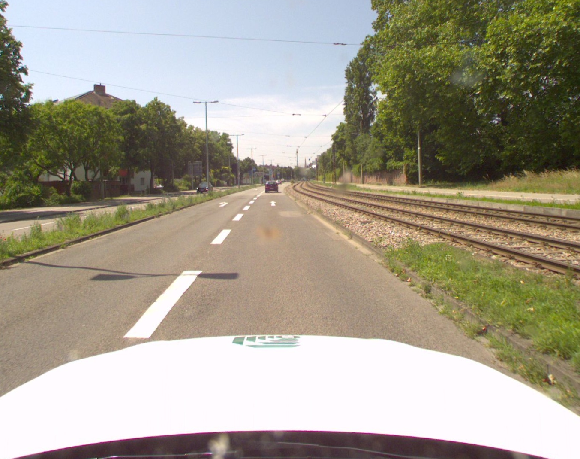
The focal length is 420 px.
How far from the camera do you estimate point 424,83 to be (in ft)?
102

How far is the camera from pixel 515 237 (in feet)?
31.7

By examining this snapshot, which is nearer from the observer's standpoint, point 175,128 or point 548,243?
point 548,243

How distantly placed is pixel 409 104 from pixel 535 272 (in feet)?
98.6

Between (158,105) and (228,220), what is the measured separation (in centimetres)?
4877

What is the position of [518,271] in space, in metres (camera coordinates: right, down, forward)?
(2.85, 0.50, 5.57)

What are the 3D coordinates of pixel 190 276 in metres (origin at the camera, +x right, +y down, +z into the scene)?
(-1.62, 0.73, 6.73)

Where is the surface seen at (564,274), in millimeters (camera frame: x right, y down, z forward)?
(3663, 560, 6014)

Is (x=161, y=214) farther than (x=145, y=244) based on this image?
Yes

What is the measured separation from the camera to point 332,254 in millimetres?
8553

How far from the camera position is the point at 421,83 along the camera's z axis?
3113cm

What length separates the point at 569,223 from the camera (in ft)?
33.3

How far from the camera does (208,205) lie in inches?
1054

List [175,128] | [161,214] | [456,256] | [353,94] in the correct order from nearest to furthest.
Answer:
[456,256]
[161,214]
[175,128]
[353,94]

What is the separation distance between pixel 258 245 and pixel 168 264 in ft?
8.67

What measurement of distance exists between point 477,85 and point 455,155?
994cm

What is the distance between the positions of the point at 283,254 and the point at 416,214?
8.16m

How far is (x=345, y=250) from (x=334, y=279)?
2470mm

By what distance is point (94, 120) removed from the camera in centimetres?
3439

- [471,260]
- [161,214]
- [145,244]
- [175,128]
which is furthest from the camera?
[175,128]

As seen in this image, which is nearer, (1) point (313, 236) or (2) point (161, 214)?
(1) point (313, 236)

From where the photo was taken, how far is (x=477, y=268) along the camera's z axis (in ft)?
19.0

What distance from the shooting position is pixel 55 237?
34.2 feet
